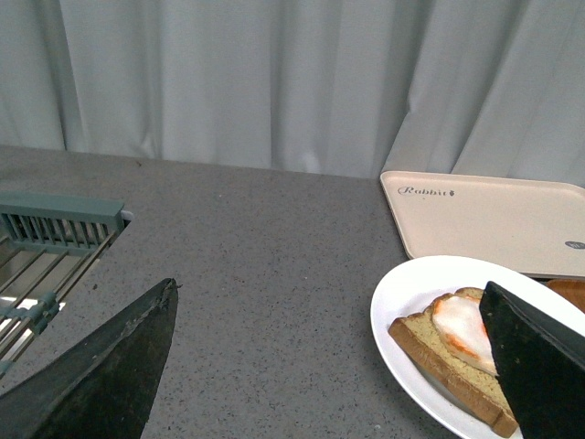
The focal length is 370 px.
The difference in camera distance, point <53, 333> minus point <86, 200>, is -18.7 cm.
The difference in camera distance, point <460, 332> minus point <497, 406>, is 5.2 cm.
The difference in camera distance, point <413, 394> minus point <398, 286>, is -11.1 cm.
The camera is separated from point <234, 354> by 34.4 cm.
